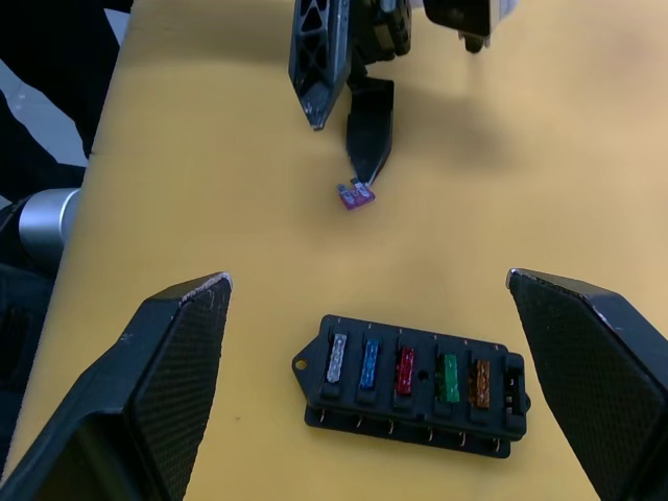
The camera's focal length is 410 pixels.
(1) How far does the camera sit from the spot at (x=478, y=404) in cm? Leave out the unit.
Solution: 16.9
(2) How far does the camera sit from the spot at (x=449, y=419) in cm? Leave out the unit.
Solution: 16.8
(3) How far does the camera sit from the spot at (x=396, y=406) in cm? Leave out the unit.
Solution: 16.6
(4) How far does the camera sit from the spot at (x=406, y=31) in cm? Leave out the unit.
Solution: 22.7
(5) How far does the camera sit from the spot at (x=181, y=309) in cm? Leave out the unit.
Solution: 7.3
(6) How far does the camera sit from the spot at (x=189, y=423) in cm? Leave out the unit.
Solution: 7.4
(7) Distance from the spot at (x=396, y=406) to the spot at (x=449, y=419) in cm? Leave out the unit.
Solution: 2.3
